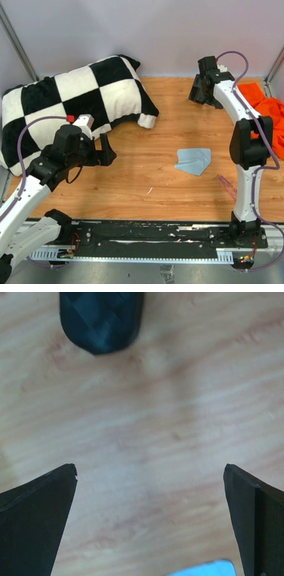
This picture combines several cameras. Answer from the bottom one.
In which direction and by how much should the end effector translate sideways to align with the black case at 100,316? 3.6 centimetres left.
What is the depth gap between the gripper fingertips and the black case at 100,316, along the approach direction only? Around 9.9 centimetres.
